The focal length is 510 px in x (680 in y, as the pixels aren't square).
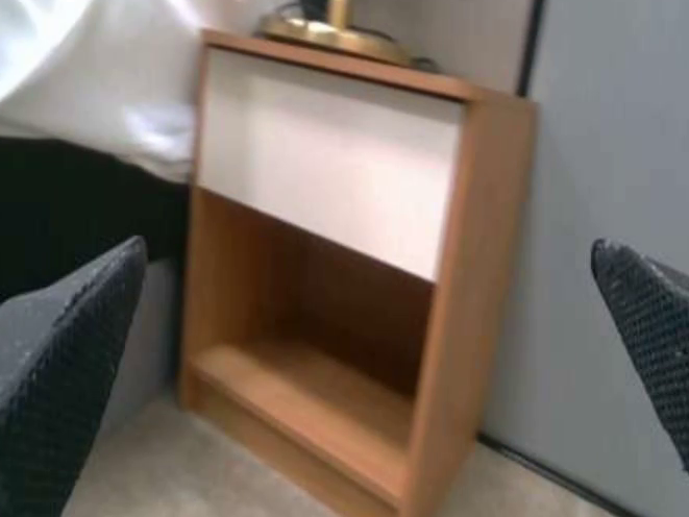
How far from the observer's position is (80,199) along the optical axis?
2.070ft

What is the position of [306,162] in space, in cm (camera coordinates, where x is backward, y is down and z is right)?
(-64.6, -9.3, -5.0)

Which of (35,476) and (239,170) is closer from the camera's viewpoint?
(35,476)

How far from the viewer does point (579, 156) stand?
2.543ft

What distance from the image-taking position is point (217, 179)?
73.4 centimetres

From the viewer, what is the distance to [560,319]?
0.82 m

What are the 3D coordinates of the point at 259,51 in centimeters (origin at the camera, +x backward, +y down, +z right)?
(-65.4, -20.4, -11.4)

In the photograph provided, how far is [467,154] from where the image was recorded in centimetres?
53.3

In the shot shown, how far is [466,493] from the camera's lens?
2.596 feet

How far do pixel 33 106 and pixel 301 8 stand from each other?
1.707ft

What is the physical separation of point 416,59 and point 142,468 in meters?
0.67

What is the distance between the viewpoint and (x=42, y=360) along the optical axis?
78mm

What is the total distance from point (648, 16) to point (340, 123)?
1.495 ft

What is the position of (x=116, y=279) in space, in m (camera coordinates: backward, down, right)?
(-0.100, 0.003, -0.047)

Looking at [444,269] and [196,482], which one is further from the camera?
[196,482]

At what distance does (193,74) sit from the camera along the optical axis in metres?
0.72

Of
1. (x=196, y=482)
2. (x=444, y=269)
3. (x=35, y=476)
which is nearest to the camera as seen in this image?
(x=35, y=476)

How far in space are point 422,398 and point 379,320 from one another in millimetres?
399

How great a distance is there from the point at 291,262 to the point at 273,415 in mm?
327

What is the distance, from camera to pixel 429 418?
62.8cm

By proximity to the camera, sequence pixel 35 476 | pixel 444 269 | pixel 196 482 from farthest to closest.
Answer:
pixel 196 482
pixel 444 269
pixel 35 476

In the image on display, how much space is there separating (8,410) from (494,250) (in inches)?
27.36

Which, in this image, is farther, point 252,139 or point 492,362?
point 492,362
